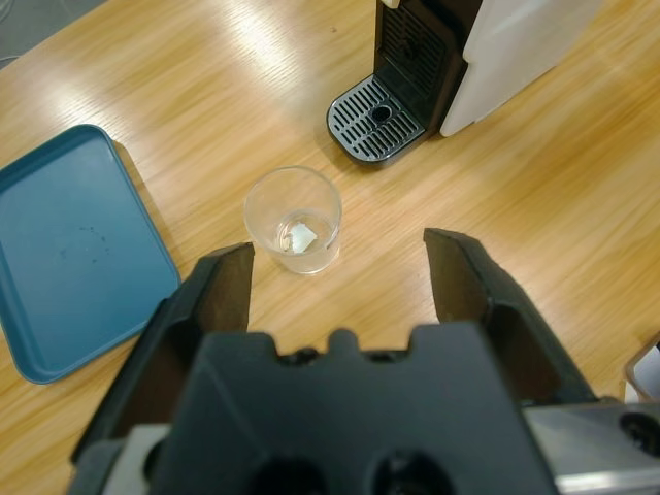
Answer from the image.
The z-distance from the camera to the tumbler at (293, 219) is 30.7 centimetres.
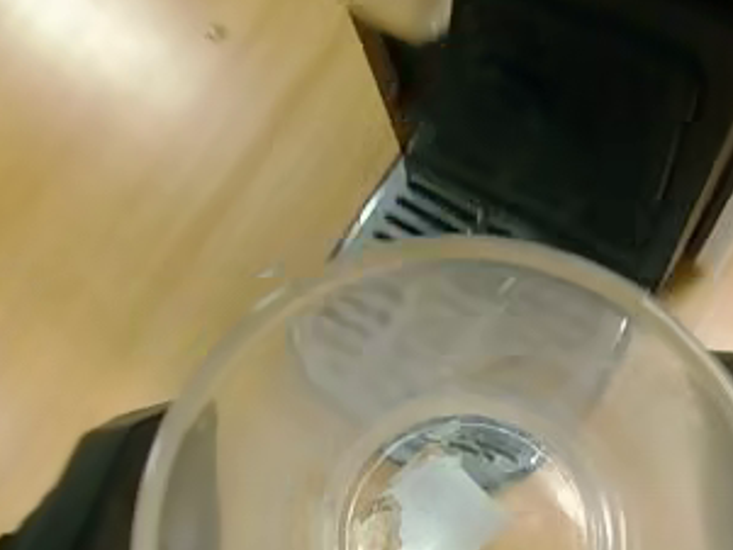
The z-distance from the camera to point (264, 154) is 26.0 centimetres.
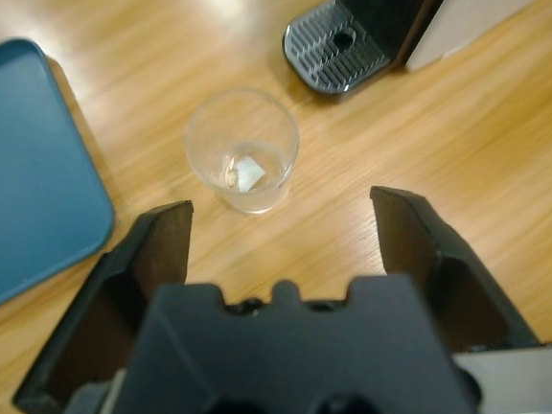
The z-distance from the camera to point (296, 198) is 25.7 centimetres.
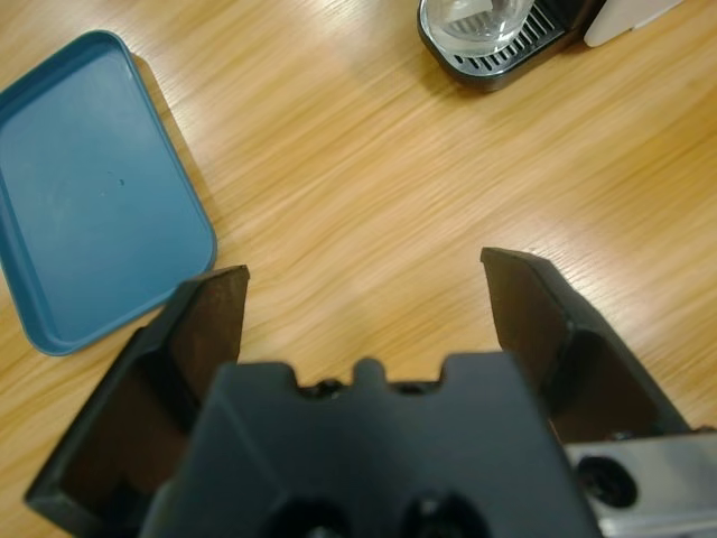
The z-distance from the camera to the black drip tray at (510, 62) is 21.4 centimetres.
